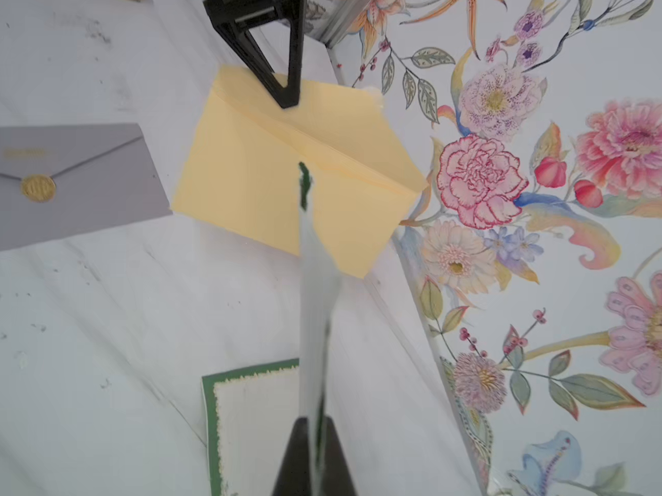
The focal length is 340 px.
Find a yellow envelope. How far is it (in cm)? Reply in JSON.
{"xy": [239, 184], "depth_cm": 28.4}
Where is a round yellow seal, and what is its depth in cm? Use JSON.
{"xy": [37, 184], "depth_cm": 31.3}
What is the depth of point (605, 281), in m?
0.45
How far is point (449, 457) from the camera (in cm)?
50.9
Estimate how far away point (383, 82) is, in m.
0.71
